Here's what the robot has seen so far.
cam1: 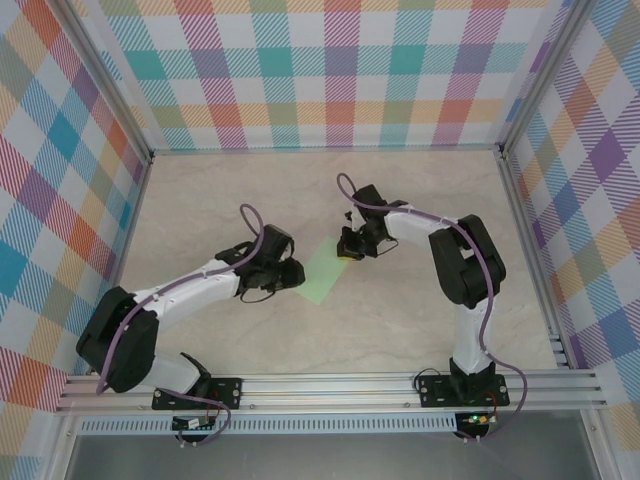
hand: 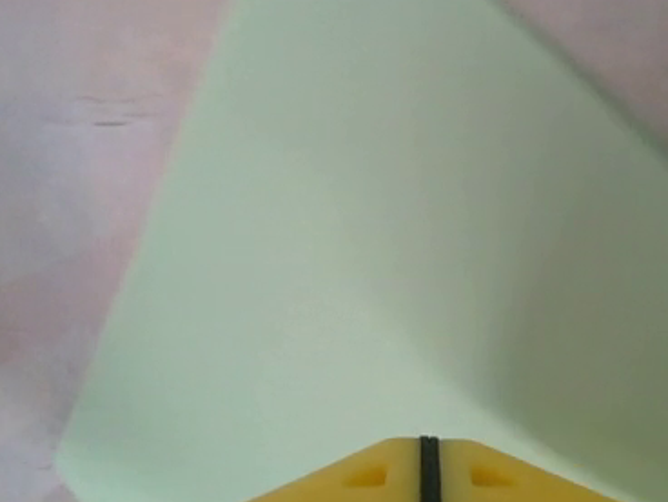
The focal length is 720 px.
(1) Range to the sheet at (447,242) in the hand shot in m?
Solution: approx. 0.098 m
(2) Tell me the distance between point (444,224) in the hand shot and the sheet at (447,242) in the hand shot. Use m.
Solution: approx. 0.003 m
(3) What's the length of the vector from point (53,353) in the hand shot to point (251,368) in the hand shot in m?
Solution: approx. 0.077 m
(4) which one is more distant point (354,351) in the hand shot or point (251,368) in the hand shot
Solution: point (251,368) in the hand shot
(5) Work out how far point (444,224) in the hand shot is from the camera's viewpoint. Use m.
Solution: approx. 0.097 m
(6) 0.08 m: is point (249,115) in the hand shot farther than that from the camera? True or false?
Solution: true
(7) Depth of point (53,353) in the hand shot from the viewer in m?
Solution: approx. 0.193 m
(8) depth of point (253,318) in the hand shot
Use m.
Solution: approx. 0.134 m
